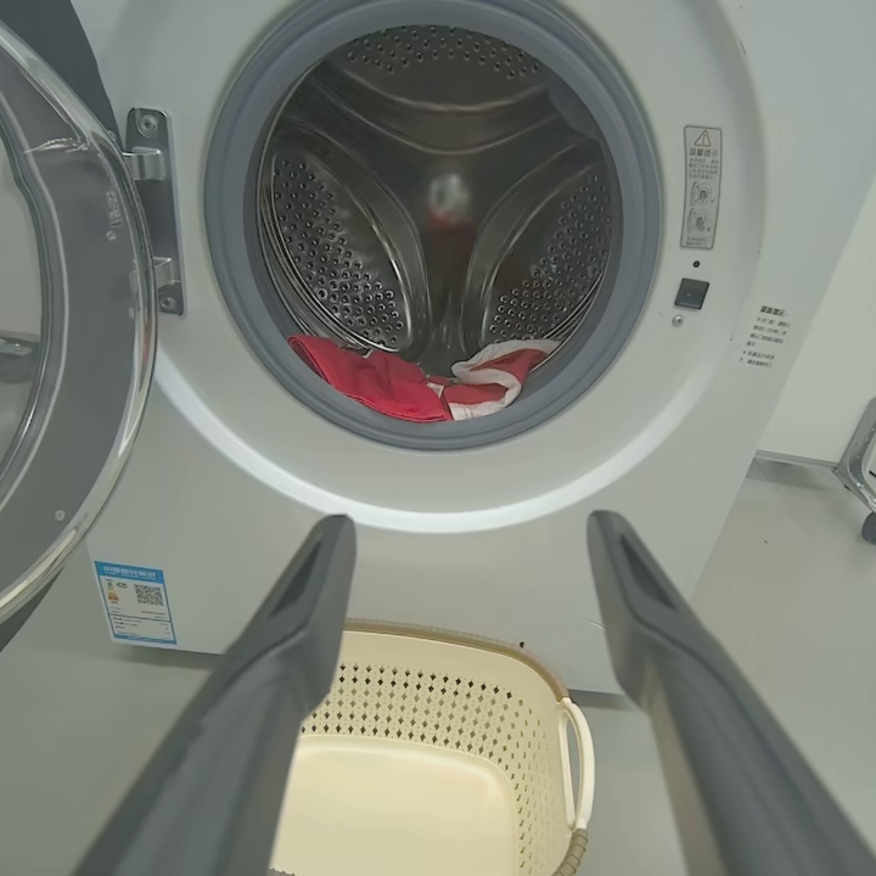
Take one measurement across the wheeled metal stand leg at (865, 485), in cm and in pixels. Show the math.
Real size: about 22.8 cm
Edge pixels: (860, 419), (871, 543)
Apparent size = sqrt((871 - 860)^2 + (543 - 419)^2) = 124 px
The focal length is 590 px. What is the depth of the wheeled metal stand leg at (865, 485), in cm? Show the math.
Depth = focal length * real size / apparent size = 590 * 22.8 / 124 = 108.5 cm
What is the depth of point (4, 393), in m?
0.282
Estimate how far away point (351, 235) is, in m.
0.651
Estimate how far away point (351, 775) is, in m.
0.508
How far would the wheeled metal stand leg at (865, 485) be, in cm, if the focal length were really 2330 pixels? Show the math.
Depth = focal length * real size / apparent size = 2330 * 22.8 / 124 = 428.4 cm
